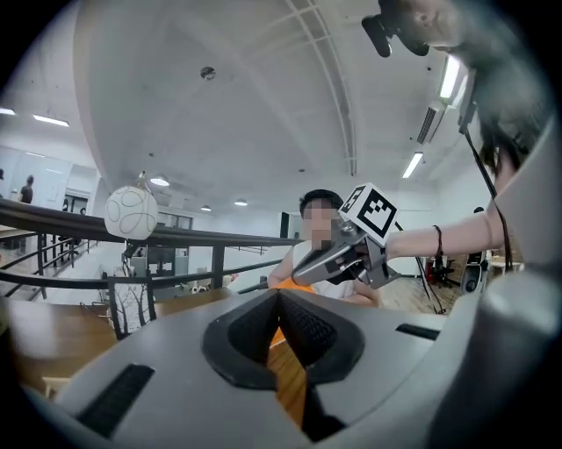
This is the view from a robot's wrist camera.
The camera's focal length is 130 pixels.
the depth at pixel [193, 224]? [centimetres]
601.5 cm
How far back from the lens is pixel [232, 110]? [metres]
2.083 m
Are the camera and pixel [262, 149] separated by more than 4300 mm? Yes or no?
No
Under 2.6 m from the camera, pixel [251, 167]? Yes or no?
No
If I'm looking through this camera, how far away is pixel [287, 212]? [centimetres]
645.6 cm
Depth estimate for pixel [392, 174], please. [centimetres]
360.5 cm
